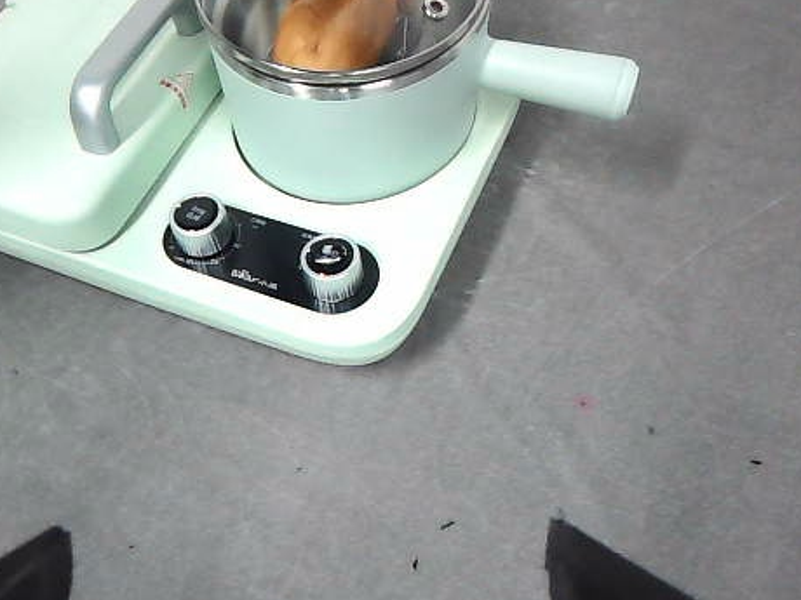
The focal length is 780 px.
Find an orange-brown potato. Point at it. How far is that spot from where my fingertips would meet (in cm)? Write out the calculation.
Where the fingertips would meet: at (314, 550), depth ≈ 12.3 cm
Orange-brown potato: at (335, 23), depth ≈ 42.8 cm
Ahead = object depth − fingertip depth = 42.8 − 12.3 = 30.5 cm
Right of the fingertips ≈ 1.3 cm
Down from the fingertips ≈ -21.4 cm
Distance = √(ahead² + right² + down²) = √(30.5² + 1.3² + (-21.4)²) = 37.3 cm
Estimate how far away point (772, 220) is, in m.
0.49
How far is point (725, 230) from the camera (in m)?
0.49
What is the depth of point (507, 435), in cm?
43.9
